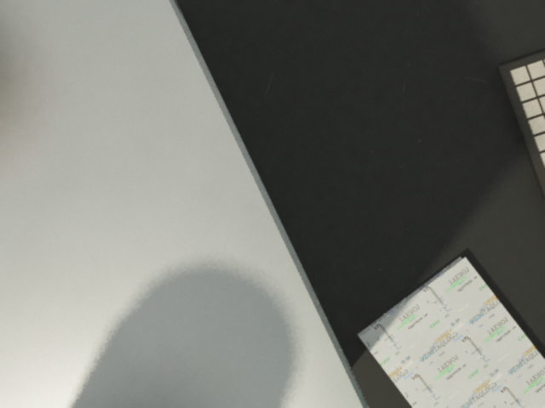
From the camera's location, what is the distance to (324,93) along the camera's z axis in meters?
0.769

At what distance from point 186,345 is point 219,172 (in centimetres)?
7.1

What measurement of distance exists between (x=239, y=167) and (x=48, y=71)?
88 mm

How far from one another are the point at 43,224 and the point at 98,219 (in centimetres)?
2.3

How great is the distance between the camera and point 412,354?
0.729 metres

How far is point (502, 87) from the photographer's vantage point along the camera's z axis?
2.491 feet

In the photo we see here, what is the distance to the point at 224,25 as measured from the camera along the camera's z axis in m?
0.777

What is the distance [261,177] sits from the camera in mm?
766

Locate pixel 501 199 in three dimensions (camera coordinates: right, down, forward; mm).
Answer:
(249, -5, 757)

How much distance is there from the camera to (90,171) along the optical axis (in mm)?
284

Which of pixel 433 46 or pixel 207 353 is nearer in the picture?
pixel 207 353

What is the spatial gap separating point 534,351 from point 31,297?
0.590 meters

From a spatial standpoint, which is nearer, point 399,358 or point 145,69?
point 145,69

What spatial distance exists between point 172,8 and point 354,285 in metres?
0.517

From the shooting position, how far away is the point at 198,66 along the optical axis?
28.5 centimetres

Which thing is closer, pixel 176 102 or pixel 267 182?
pixel 176 102

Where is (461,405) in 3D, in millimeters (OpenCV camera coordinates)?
(197, 210, 724)

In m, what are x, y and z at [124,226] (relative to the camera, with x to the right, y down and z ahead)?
(-0.060, 0.009, 0.282)

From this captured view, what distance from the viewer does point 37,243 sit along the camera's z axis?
28.3 centimetres

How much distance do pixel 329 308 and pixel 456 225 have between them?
0.544 ft

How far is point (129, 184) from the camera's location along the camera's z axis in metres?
0.283
